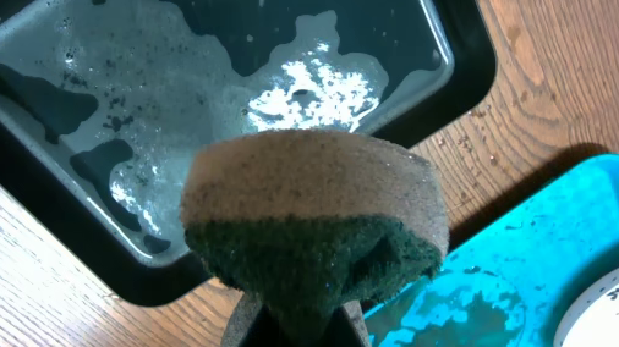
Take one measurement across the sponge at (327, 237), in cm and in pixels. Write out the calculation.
Actual size ≈ 4.1 cm
Edges: (267, 132), (363, 298)
Size in pixels = sqrt((363 - 267)^2 + (298 - 132)^2) = 192 px
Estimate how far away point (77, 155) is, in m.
0.241
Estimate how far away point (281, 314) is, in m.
0.075
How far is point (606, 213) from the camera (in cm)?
34.7
